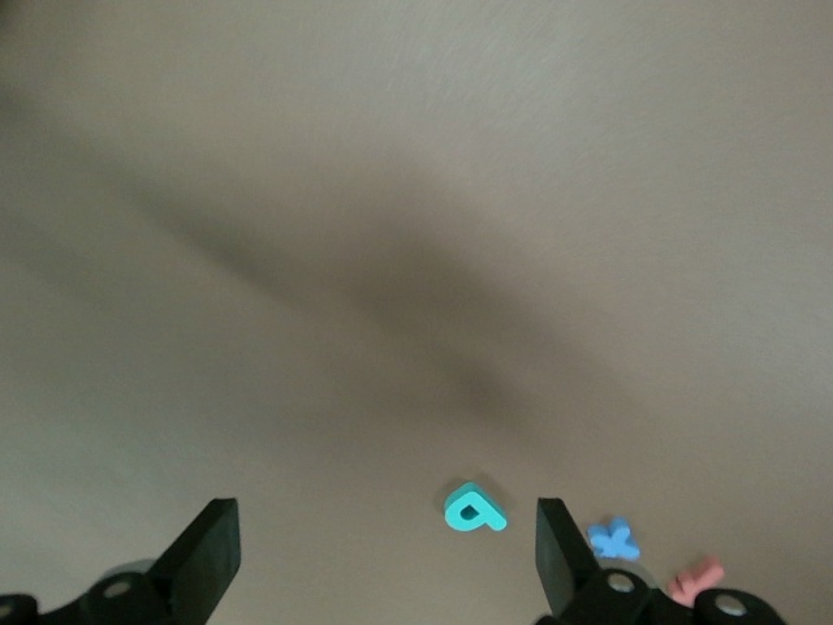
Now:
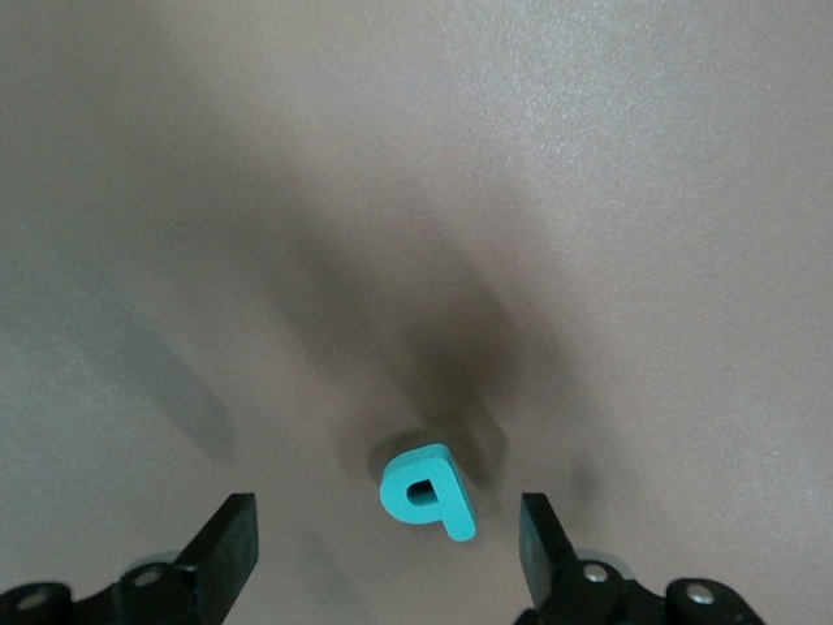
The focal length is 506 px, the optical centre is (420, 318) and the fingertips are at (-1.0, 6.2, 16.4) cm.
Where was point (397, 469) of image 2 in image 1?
[451, 503]
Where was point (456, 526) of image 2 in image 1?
[494, 523]
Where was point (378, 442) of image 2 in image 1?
[434, 492]
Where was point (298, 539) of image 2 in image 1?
[393, 551]
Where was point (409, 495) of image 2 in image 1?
[462, 516]
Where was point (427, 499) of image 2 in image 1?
[473, 515]
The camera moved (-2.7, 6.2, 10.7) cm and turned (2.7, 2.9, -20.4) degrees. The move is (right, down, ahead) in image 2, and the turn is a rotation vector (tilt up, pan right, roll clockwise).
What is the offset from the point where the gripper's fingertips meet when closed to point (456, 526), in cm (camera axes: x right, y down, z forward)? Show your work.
Same point in image 1: (494, 523)
Lens distortion: small
Corrected for the turn = (494, 523) rotated by (-2.7, -2.9, 20.4) degrees = (388, 559)
Parallax in x = 388 − 456 = -68 px
Pixels from centre = 388 − 420 = -32 px
Depth = (focal length × move right − pixels from centre × move ahead) ÷ parallax = (506 × (-2.7) − (-32) × 10.7) ÷ (-68) = (-1366.2 − (-342.4)) ÷ (-68) = -1023.8 ÷ (-68) = 15.1 cm
Right of the camera = (x − centre x) × depth ÷ focal length = (456 − 420) × 15.1 ÷ 506 = 1.1 cm
Down from the camera = (y − centre y) × depth ÷ focal length = (526 − 318) × 15.1 ÷ 506 = 6.2 cm
Offset = (right, down, depth) − fingertips = (1.1, 6.2, 15.1) − (-1.0, 6.2, 16.4) = (2.1, 0.0, -1.3) cm
Between the fingers? maybe
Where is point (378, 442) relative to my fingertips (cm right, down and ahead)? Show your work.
Same point in image 1: (434, 492)
Lens distortion: small
Corrected for the turn = (434, 492) rotated by (-2.7, -2.9, 20.4) degrees = (342, 508)
Parallax in y = 508 − 442 = 66 px
Pixels from centre = 508 − 318 = 190 px
Depth = (focal length × move down − pixels from centre × move ahead) ÷ parallax = (506 × 6.2 − 190 × 10.7) ÷ 66 = (3137.2 − 2033) ÷ 66 = 1104.2 ÷ 66 = 16.7 cm
Right of the camera = (x − centre x) × depth ÷ focal length = (378 − 420) × 16.7 ÷ 506 = -1.4 cm
Down from the camera = (y − centre y) × depth ÷ focal length = (442 − 318) × 16.7 ÷ 506 = 4.1 cm
Offset = (right, down, depth) − fingertips = (-1.4, 4.1, 16.7) − (-1.0, 6.2, 16.4) = (-0.4, -2.1, 0.3) cm
Between the fingers? no
